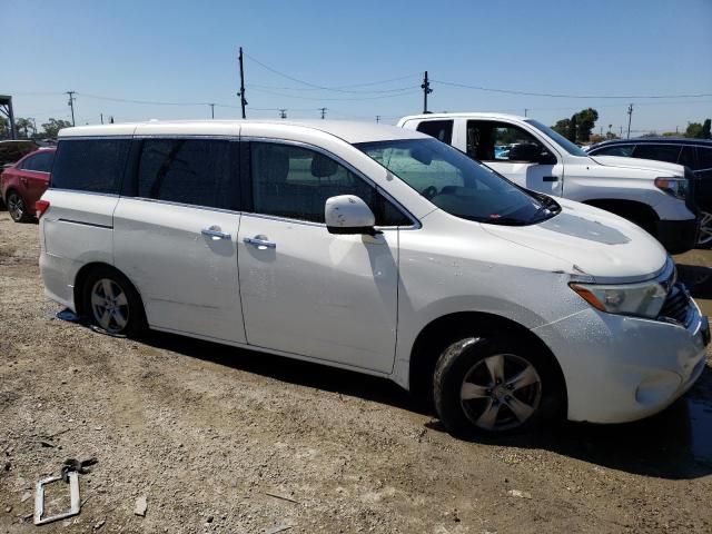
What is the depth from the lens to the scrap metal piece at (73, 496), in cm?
288.2
